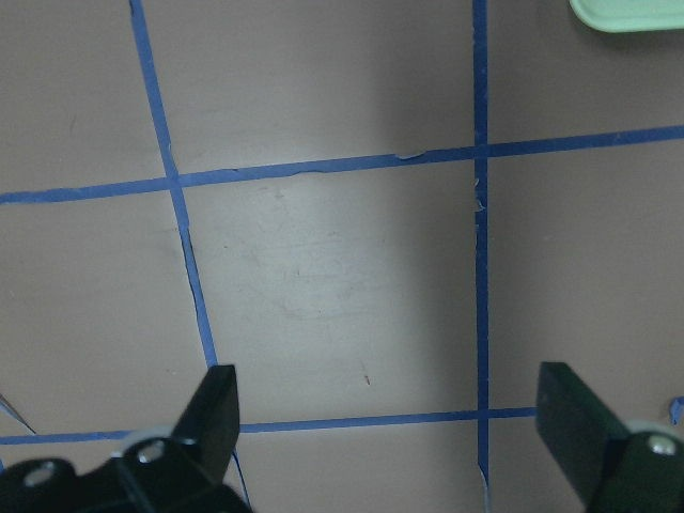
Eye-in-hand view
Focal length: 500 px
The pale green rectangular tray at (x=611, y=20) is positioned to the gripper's right.
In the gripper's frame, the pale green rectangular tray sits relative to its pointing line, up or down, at 6.2in up.
